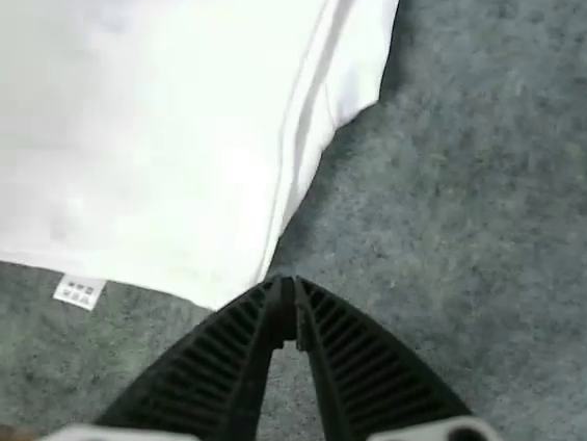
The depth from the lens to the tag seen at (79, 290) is 18.7 cm.
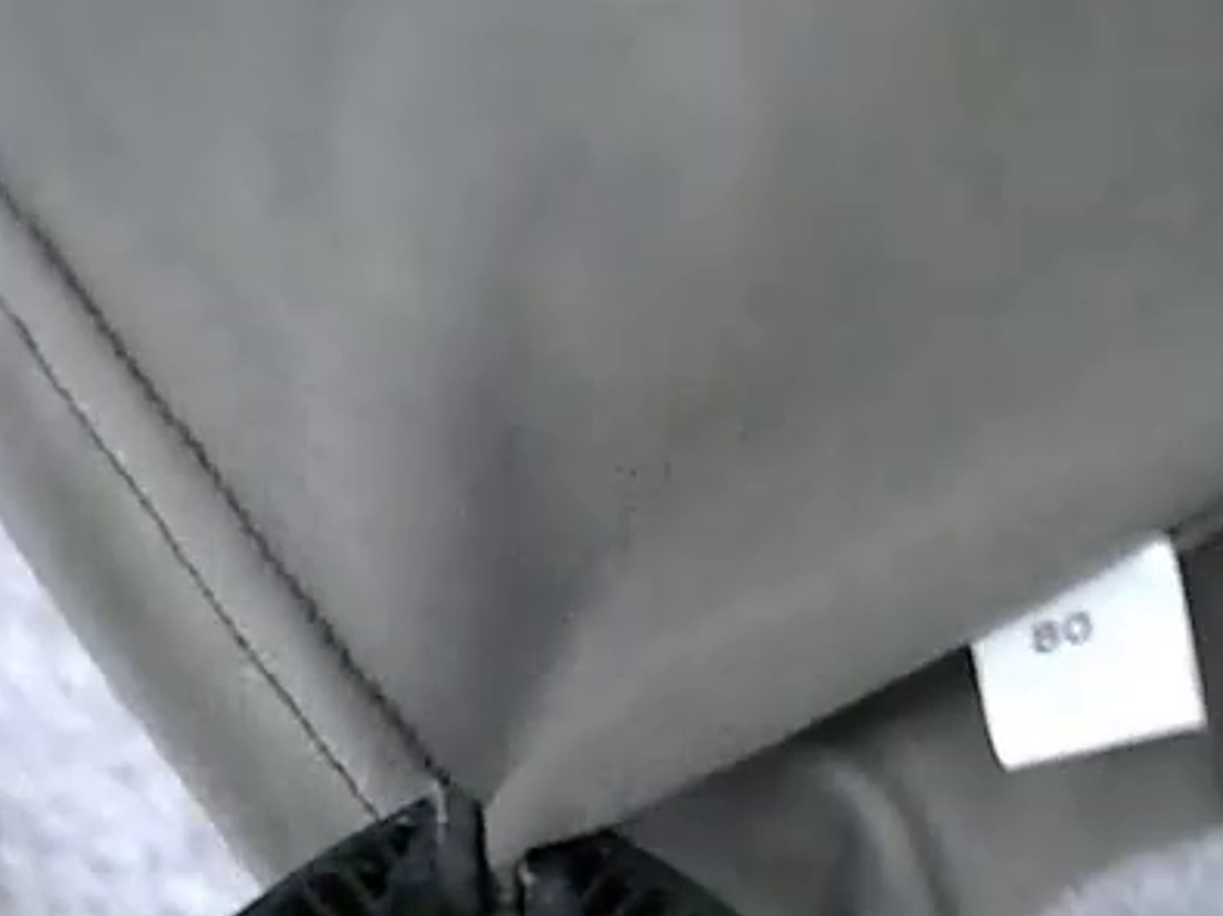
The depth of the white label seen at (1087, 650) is 14.2 cm.
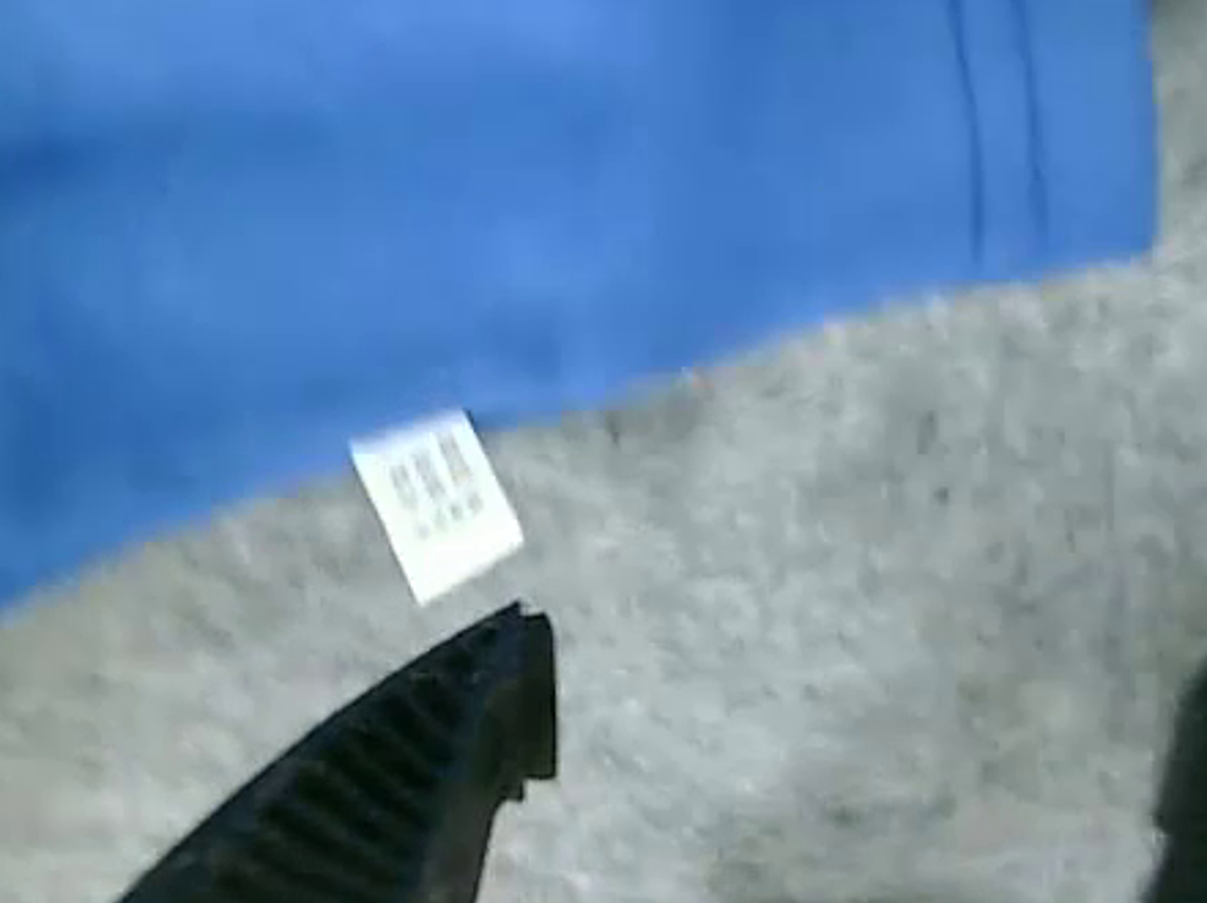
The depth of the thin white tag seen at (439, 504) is 17.3 cm.
